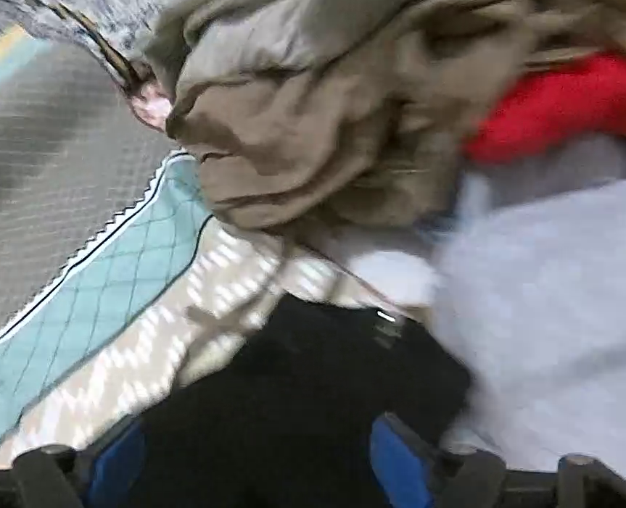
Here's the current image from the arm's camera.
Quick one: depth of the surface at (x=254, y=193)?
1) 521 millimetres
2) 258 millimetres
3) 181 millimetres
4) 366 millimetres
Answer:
2) 258 millimetres
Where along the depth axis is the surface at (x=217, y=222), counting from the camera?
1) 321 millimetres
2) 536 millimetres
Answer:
1) 321 millimetres
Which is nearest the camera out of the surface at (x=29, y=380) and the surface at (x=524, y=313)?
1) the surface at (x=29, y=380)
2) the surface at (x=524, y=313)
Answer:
2) the surface at (x=524, y=313)
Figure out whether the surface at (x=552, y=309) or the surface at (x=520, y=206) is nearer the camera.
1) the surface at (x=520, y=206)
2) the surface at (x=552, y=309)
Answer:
2) the surface at (x=552, y=309)
